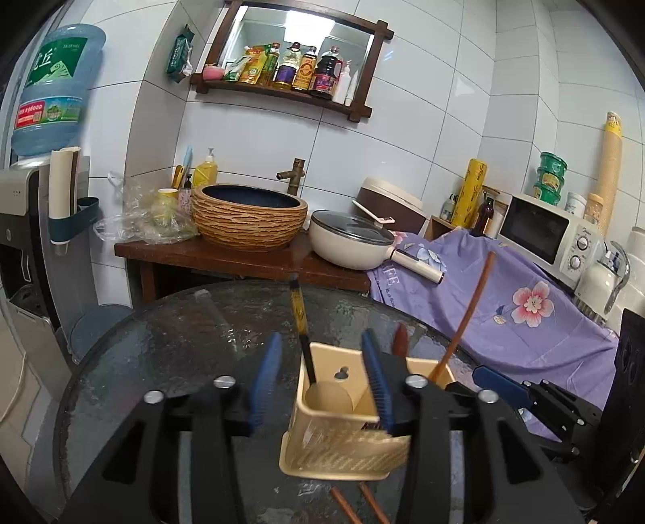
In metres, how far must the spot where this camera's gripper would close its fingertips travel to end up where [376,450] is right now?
0.136

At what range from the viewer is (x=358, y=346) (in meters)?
0.458

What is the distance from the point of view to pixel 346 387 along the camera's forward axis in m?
0.221

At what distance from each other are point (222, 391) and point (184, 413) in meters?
0.016

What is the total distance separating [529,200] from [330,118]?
0.911 m

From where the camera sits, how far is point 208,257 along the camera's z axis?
620 mm

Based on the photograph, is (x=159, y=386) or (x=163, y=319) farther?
(x=163, y=319)

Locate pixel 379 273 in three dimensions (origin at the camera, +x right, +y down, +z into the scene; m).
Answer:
(0.186, 0.008, 0.790)

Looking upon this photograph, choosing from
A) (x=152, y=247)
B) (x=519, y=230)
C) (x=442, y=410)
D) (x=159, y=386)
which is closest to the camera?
(x=442, y=410)

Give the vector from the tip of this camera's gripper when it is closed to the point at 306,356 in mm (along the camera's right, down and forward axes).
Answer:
(-11, 30, 50)

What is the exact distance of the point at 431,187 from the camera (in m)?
1.146

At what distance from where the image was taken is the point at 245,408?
67 mm

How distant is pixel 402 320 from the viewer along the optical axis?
58.8 centimetres

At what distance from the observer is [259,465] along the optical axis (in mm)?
210

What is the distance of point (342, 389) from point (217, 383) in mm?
169

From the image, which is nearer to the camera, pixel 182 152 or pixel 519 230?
pixel 519 230

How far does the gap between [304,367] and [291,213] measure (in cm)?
57.0

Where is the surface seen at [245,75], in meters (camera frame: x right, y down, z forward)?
(-0.294, -0.751, 0.691)

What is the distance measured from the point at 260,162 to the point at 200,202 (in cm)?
42.5

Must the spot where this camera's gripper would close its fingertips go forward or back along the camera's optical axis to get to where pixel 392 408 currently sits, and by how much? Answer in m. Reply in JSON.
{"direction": "back", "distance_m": 0.064}

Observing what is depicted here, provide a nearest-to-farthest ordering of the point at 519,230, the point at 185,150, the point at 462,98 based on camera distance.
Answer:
the point at 519,230 < the point at 185,150 < the point at 462,98

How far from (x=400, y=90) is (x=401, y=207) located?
0.606 metres

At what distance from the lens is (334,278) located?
0.712 metres

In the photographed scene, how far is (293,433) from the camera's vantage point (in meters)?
0.168

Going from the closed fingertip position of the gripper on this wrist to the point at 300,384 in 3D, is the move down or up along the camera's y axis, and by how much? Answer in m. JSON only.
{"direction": "down", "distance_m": 0.045}

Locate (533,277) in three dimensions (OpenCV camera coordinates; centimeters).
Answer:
(73.6, 2.3, 62.9)

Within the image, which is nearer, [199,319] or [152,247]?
[199,319]
